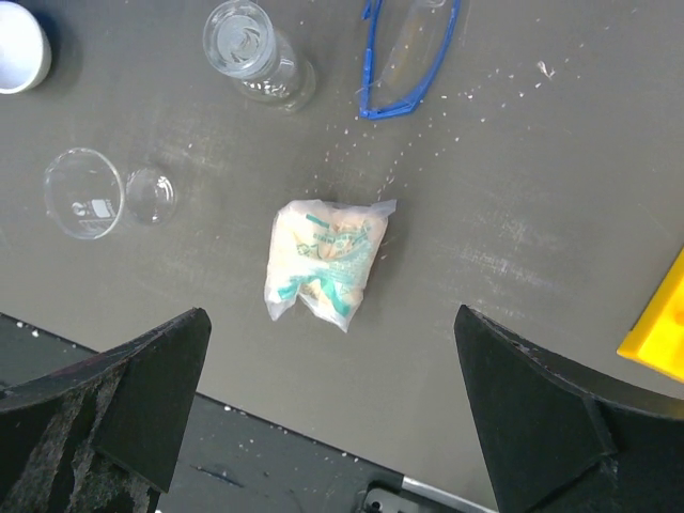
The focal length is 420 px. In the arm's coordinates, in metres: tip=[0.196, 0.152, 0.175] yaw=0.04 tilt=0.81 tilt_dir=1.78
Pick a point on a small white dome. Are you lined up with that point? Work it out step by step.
Small white dome: at (21, 48)
Going straight down, the gripper lands at: (369, 275)
Offset right in the image ≈ -0.267 m
Offset up in the image ≈ 0.167 m
Image right, in the arm's axes = (cos(yaw), sin(yaw)) = (cos(0.04), sin(0.04)) = (0.999, 0.040)
Image up, in the arm's axes = (-sin(yaw), cos(yaw)) = (-0.040, 0.999)
Move = offset right × image right + offset up × image up = -0.267 × (0.999, 0.040) + 0.167 × (-0.040, 0.999) = (-0.273, 0.156) m
New position = tip + move = (0.196, 0.152) + (-0.273, 0.156) = (-0.077, 0.308) m
Length of the move = √((-0.273)² + 0.156²) = 0.314 m
Lined up (within 0.02 m)? 0.314 ≥ 0.02, so no
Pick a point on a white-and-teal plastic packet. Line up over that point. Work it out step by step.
White-and-teal plastic packet: at (321, 262)
Going straight down, the gripper lands at: (369, 275)
Offset right in the image ≈ -0.031 m
Offset up in the image ≈ 0.009 m
Image right, in the arm's axes = (cos(yaw), sin(yaw)) = (cos(0.04), sin(0.04)) = (0.999, 0.040)
Image up, in the arm's axes = (-sin(yaw), cos(yaw)) = (-0.040, 0.999)
Move = offset right × image right + offset up × image up = -0.031 × (0.999, 0.040) + 0.009 × (-0.040, 0.999) = (-0.031, 0.008) m
New position = tip + move = (0.196, 0.152) + (-0.031, 0.008) = (0.165, 0.160) m
Length of the move = √((-0.031)² + 0.008²) = 0.032 m
Lined up already (within 0.02 m)? 0.032 ≥ 0.02, so no
